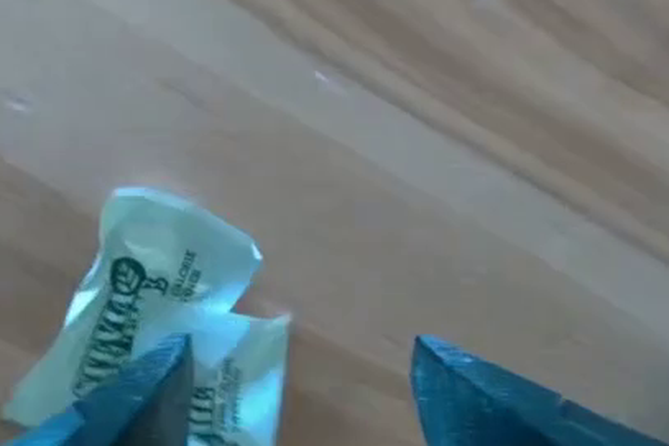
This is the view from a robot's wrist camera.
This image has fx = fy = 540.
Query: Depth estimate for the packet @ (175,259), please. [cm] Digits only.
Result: 11.0
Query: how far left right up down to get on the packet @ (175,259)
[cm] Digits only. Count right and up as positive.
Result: -2.7, +1.8
